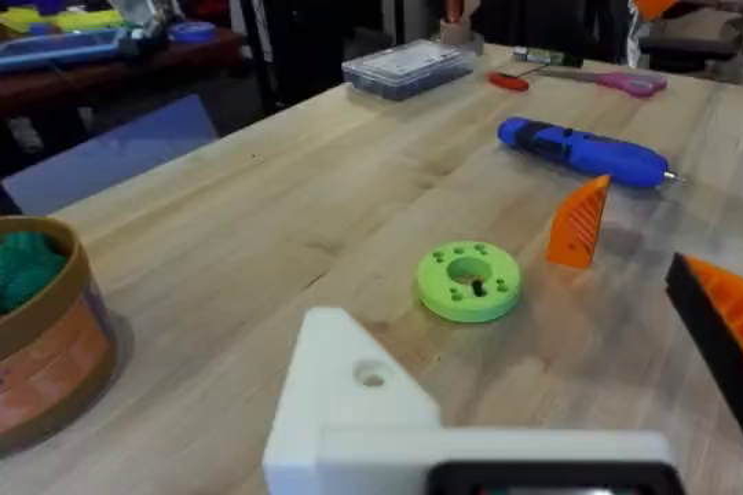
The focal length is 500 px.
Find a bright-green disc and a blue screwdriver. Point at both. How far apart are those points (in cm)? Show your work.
Bright-green disc: at (460, 297), depth ≈ 40.1 cm
Blue screwdriver: at (597, 156), depth ≈ 56.2 cm
Difference in the image plane ≈ 21.7 cm
Depth difference = 56.2 − 40.1 = 16.1 cm
Straight-line distance = √(difference in the image plane² + depth difference²) = √(21.7² + 16.1²) = 27.0 cm
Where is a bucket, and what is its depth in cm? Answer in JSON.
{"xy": [57, 336], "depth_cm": 30.0}
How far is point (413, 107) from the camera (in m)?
0.760
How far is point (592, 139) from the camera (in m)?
0.572
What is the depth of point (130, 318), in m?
0.409
